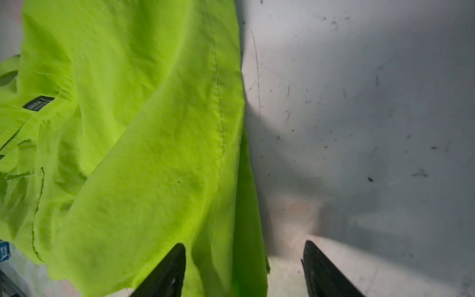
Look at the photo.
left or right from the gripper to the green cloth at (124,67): left
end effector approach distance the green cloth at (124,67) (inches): 3.1
